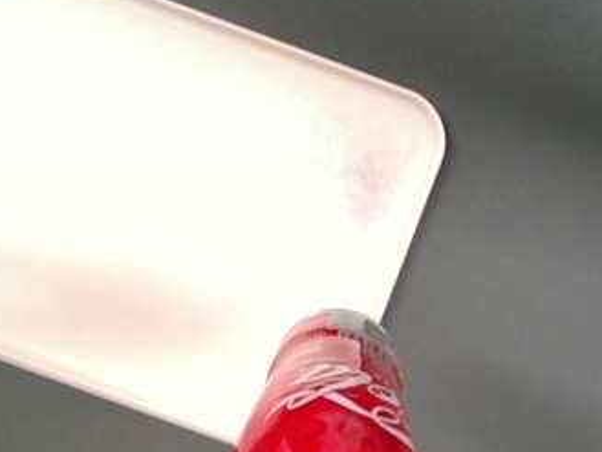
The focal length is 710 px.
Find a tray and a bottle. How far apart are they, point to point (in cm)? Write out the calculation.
Tray: pixel (101, 185), depth ~ 48.1 cm
Bottle: pixel (324, 447), depth ~ 16.7 cm
Difference in the image plane ~ 19.7 cm
Depth difference = 48.1 - 16.7 = 31.4 cm
Total distance = sqrt(difference in the image plane**2 + depth difference**2) = sqrt(19.7**2 + 31.4**2) = 37.1 cm
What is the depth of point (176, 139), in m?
0.475
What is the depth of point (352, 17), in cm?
46.0
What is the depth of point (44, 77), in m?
0.470
